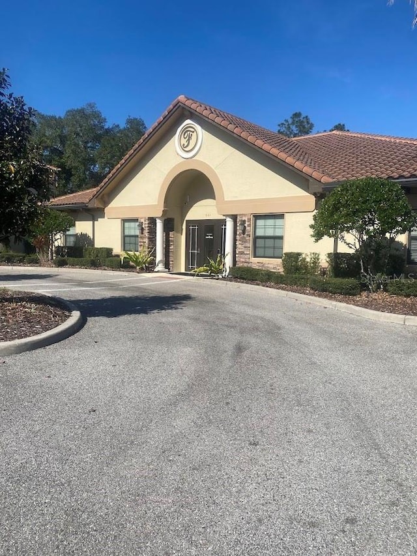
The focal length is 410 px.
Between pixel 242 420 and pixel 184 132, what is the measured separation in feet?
51.5

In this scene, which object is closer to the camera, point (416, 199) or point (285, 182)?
point (416, 199)

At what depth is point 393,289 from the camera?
33.0 feet

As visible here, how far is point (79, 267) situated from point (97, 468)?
58.6 ft

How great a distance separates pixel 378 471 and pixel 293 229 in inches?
480

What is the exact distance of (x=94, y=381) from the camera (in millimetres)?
4703

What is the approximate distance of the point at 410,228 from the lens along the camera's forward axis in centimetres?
988

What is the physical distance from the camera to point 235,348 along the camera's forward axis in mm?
6273

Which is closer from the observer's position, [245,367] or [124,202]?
[245,367]

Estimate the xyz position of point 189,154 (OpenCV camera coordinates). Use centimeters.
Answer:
(-78, -516, 1728)

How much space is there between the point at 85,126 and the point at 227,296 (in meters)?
42.6

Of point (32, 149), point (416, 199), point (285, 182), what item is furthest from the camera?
point (285, 182)

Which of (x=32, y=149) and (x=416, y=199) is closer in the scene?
(x=32, y=149)

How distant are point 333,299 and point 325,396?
632 centimetres

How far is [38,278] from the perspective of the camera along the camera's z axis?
50.4ft

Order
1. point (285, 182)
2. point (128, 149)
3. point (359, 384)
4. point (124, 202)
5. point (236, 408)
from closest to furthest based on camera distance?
point (236, 408), point (359, 384), point (285, 182), point (124, 202), point (128, 149)

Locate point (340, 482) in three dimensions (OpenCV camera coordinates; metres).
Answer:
(0.92, 1.43, 2.88)

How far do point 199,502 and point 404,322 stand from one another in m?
6.95

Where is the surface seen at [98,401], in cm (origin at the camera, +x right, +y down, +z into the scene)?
(-111, 125, 416)

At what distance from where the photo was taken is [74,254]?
2202 centimetres

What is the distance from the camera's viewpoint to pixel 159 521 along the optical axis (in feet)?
8.02

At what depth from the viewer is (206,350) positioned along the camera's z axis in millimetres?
6082

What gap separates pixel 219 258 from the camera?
54.9 feet
